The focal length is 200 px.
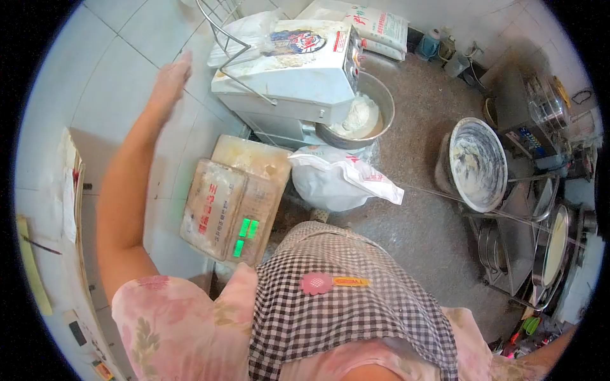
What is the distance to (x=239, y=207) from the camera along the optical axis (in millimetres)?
623

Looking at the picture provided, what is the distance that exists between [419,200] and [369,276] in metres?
1.217

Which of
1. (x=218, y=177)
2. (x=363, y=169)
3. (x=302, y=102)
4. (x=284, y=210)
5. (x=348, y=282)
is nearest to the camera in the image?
(x=348, y=282)

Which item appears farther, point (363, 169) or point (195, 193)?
point (363, 169)

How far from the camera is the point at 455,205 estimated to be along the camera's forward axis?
1.205 meters

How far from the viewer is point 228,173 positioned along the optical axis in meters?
0.621

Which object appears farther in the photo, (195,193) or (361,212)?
(361,212)

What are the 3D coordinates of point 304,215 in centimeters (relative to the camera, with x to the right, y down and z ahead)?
(-5.1, 15.2, 124.3)

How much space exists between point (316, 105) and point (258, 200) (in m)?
0.372

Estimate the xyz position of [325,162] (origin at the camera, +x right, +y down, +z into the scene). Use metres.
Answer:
(0.046, -0.108, 0.711)

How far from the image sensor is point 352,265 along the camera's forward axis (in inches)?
11.07

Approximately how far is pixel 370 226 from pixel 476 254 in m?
0.985

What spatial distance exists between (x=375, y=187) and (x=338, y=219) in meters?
0.602

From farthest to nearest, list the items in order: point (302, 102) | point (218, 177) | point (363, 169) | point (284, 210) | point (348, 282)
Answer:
point (284, 210)
point (363, 169)
point (218, 177)
point (302, 102)
point (348, 282)

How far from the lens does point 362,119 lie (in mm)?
917

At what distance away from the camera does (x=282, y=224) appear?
1.297m

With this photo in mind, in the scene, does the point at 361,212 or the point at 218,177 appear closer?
the point at 218,177

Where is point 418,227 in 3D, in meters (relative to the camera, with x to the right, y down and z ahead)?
(0.761, 0.258, 1.244)

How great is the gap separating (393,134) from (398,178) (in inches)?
12.86

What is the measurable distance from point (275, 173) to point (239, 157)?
7.01 inches

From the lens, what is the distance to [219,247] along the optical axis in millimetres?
604

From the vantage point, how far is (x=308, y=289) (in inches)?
7.60

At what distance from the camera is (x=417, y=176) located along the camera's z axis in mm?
1274
